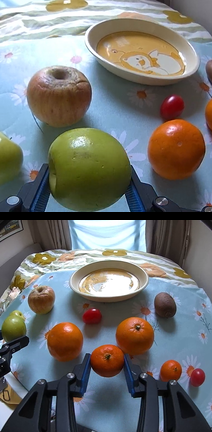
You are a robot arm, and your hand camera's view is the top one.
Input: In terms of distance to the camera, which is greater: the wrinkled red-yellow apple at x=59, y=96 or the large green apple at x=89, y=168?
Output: wrinkled red-yellow apple
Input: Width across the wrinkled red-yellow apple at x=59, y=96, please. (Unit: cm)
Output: 6.9
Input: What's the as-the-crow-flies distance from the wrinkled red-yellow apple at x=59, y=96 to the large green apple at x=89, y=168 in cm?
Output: 8.8
